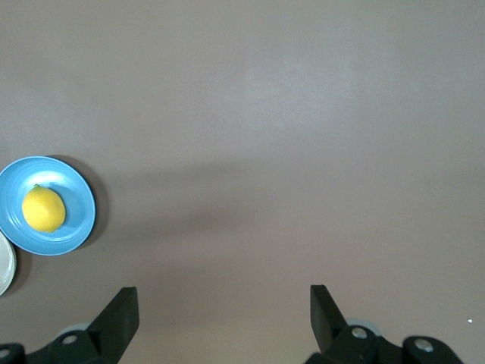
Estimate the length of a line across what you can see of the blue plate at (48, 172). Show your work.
Real size ~ 19.6 cm
Edge pixels: (47, 157), (47, 255)
Size in the image = 255 - 157 = 98 px
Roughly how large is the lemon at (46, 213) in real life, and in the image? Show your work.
Real size ~ 7.9 cm
Edge pixels: (27, 194), (59, 226)
Size in the image = sqrt((59 - 27)**2 + (226 - 194)**2) = 45 px
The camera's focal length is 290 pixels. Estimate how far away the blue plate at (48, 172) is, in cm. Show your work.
Depth = focal length * real size / size in the image = 290 * 19.6 / 98 = 58.0 cm
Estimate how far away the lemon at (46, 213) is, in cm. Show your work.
Depth = focal length * real size / size in the image = 290 * 7.9 / 45 = 50.9 cm
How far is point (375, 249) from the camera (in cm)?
60.2
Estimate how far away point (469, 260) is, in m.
0.606
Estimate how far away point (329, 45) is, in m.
0.530
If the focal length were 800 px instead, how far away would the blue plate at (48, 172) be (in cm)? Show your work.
Depth = focal length * real size / size in the image = 800 * 19.6 / 98 = 160.0 cm
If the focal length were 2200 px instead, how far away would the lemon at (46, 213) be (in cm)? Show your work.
Depth = focal length * real size / size in the image = 2200 * 7.9 / 45 = 386.2 cm
